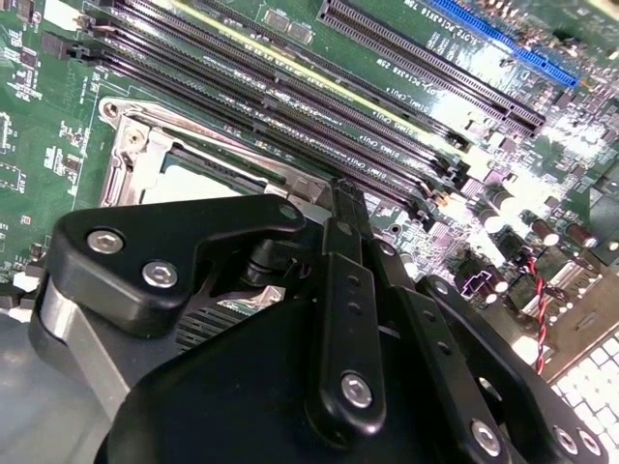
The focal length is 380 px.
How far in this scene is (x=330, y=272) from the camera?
0.303 feet

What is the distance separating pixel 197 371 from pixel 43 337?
0.132 ft

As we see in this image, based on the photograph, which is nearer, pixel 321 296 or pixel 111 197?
pixel 321 296

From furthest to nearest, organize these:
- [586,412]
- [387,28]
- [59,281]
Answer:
[586,412] > [387,28] > [59,281]

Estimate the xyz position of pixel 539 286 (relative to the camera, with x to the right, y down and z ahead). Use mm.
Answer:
(91, 22, 150)

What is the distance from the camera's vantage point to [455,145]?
142mm

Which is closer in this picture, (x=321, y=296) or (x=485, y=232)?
(x=321, y=296)

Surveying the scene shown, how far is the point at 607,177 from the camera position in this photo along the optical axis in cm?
15.5

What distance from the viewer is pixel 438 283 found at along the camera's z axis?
126mm

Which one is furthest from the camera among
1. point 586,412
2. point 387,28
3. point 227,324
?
point 227,324

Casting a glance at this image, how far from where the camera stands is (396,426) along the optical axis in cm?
6.8

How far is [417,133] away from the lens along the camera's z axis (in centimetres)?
14.8

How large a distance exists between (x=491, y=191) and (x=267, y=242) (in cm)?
10.6

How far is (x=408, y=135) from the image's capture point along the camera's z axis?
14.8cm

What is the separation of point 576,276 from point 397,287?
0.109 m

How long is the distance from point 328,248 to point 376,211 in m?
0.065

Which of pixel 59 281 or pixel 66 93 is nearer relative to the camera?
pixel 59 281

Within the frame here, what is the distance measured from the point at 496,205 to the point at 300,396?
129mm

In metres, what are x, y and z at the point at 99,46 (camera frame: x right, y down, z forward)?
(-0.073, -0.064, 0.131)

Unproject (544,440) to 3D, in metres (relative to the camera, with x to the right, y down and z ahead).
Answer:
(0.050, 0.045, 0.080)

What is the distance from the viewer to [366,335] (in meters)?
0.077

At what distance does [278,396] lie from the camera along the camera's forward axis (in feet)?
0.212

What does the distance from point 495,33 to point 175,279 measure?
12.6 centimetres
